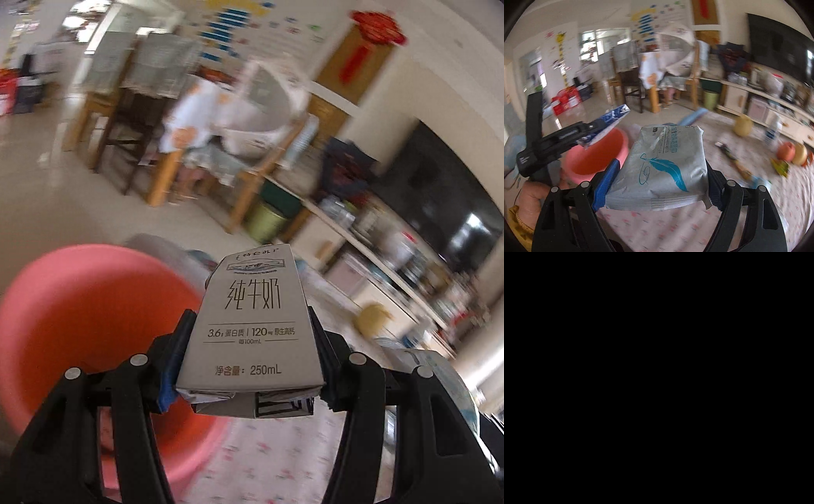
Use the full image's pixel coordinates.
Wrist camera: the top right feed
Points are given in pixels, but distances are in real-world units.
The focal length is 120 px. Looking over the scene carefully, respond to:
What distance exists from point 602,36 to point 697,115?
4664 millimetres

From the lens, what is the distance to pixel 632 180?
0.268 ft

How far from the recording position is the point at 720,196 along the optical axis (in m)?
0.06

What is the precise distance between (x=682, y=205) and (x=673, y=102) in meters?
1.80

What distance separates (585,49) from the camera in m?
2.73

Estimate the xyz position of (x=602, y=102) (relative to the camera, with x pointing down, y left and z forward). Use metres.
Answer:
(-0.553, 1.225, 2.275)

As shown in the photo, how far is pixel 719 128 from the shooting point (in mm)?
438

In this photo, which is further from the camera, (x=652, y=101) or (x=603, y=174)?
(x=652, y=101)

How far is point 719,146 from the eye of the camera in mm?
349

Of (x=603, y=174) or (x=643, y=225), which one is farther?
(x=643, y=225)

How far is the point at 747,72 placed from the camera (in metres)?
1.04

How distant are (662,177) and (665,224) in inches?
7.38

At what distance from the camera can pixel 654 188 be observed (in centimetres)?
7.6

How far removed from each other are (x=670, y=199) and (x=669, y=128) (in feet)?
0.26

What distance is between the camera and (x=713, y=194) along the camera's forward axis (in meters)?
0.07

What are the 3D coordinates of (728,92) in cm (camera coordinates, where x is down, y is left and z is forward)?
(-42.9, -81.8, 120.5)

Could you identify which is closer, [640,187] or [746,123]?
[640,187]
